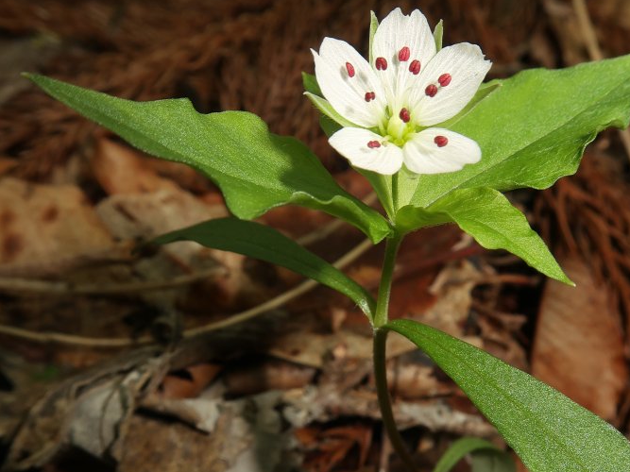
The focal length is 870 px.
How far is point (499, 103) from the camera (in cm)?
8.1
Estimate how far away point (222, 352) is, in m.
0.104
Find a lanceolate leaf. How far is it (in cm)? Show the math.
Location: (223, 153)
Edges: (29, 75), (387, 226)
Apparent size = sqrt((387 - 29)^2 + (226 - 75)^2) = 389 px
Actual size: about 3.3 cm
Distance = focal length * actual size / apparent size = 870 * 3.3 / 389 = 7.4 cm
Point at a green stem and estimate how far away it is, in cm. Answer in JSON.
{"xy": [383, 370], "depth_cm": 7.9}
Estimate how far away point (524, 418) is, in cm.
7.0
